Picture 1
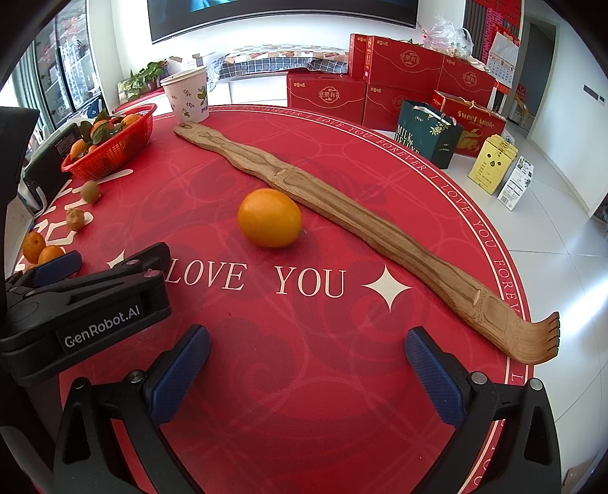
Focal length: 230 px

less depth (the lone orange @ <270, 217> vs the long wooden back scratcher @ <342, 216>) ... The lone orange.
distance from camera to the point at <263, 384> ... 10.0 cm.
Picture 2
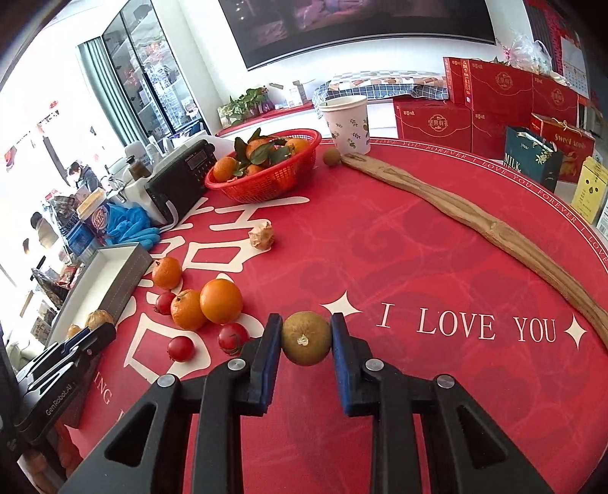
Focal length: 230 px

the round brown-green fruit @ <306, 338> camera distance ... 9.8 cm.
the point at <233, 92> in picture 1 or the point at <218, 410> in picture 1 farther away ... The point at <233, 92> in picture 1.
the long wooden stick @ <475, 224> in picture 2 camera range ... 16.1 cm.
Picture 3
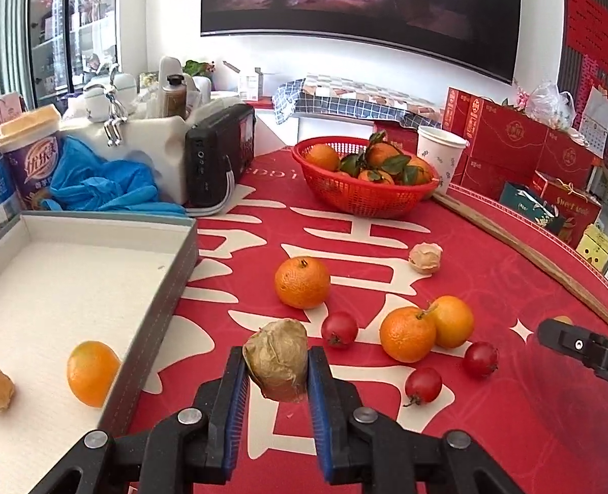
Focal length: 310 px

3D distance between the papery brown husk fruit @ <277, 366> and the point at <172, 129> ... 24.9 cm.
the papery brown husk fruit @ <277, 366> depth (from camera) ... 10.3 cm.
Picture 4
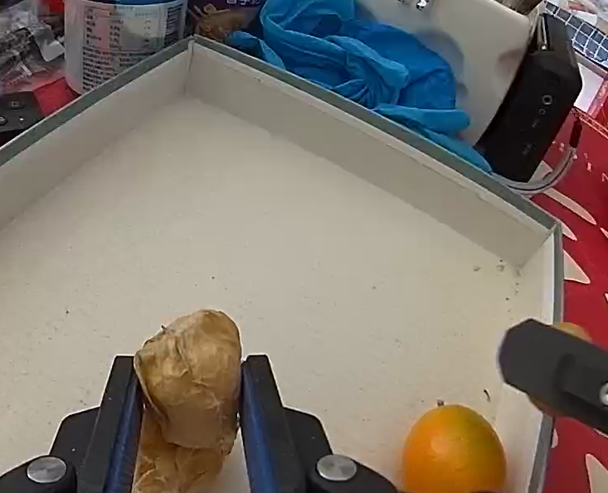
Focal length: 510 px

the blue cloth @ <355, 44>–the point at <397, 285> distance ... 13.0 cm.
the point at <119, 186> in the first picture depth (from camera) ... 19.7 cm.
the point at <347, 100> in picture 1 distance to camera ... 101.8 cm.
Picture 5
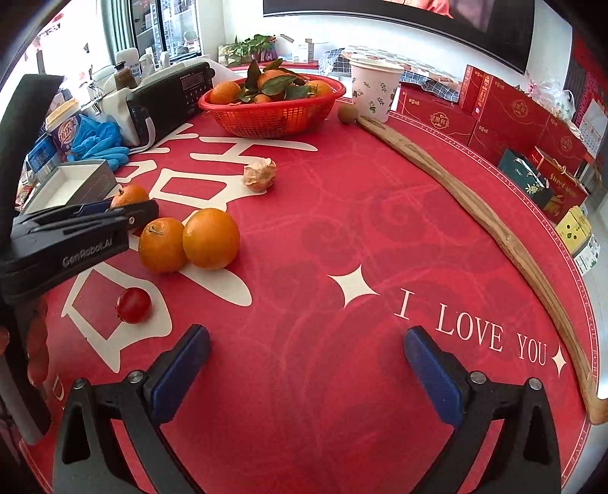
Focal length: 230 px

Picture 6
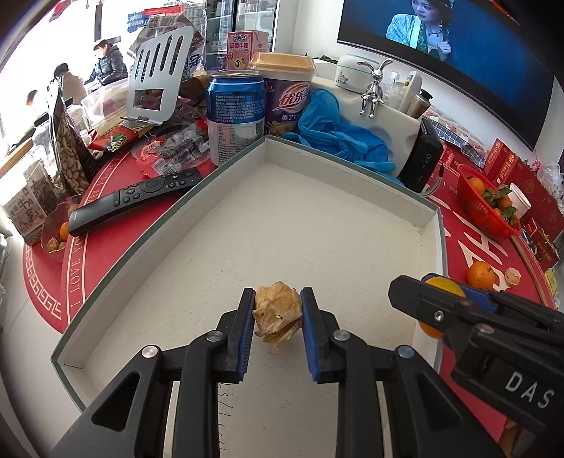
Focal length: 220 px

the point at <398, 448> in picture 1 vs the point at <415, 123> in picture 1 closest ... The point at <398, 448> in picture 1.
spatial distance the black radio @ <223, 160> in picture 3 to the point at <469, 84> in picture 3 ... 187.3 cm.
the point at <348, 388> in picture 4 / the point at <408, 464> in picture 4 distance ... 3.7 cm.
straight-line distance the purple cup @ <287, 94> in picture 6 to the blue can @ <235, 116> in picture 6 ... 7.0 cm.
